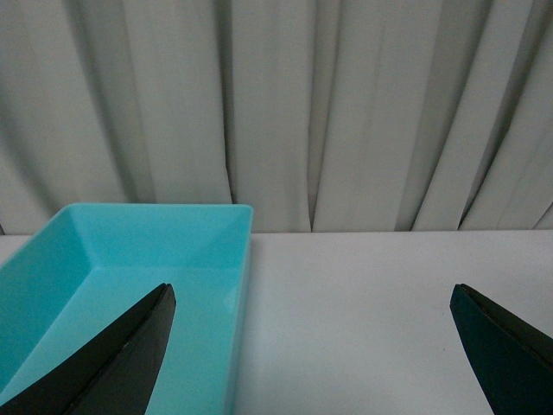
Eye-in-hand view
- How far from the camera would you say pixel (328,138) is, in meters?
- 0.470 m.
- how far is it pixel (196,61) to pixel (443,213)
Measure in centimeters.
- 42.5 cm.
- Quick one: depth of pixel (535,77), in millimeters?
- 424 mm.
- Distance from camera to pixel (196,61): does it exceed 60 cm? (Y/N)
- N.
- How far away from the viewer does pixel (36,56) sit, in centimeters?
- 39.5 cm.
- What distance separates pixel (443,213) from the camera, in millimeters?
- 545 mm.
